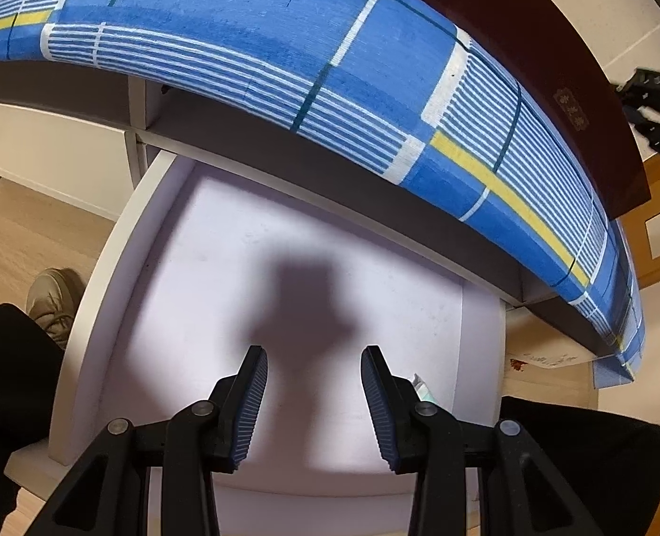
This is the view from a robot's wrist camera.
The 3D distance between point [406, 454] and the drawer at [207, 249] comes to 25.8 cm.
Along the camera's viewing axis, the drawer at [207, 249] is 26.8 cm out.
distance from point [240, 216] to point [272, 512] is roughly 30.4 cm
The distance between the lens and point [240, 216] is 29.5 cm.
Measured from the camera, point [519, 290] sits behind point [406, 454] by 27.3 cm.
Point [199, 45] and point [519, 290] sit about 41.7 cm from each other.
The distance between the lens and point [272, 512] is 19.6 cm.
